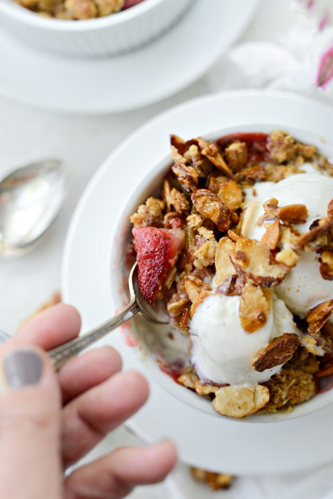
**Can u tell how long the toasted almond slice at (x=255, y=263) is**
Approximately 0.8 inches

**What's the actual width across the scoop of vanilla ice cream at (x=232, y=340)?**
Approximately 1.6 inches

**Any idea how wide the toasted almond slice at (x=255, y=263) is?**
Approximately 0.5 inches

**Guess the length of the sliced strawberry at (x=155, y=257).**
Approximately 1.1 inches

